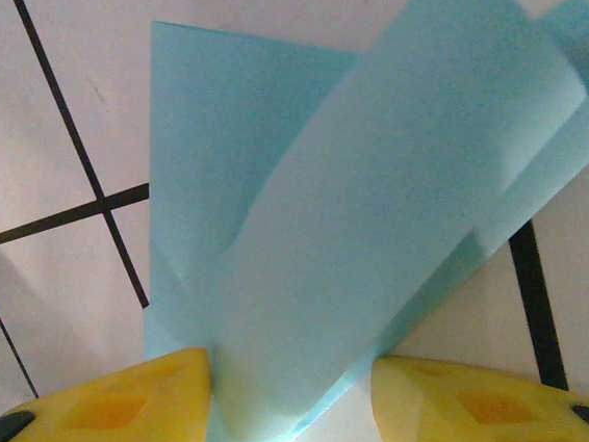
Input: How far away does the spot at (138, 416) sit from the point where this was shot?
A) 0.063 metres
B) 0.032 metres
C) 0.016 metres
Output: A
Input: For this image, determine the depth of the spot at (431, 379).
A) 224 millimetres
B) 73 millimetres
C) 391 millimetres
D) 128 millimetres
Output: B
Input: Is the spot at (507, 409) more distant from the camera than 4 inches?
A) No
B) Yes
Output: A
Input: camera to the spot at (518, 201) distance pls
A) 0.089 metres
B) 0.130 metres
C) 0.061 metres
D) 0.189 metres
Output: C
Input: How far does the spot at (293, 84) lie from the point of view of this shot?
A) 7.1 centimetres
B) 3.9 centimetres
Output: A
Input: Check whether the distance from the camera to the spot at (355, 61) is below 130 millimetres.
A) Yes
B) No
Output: A
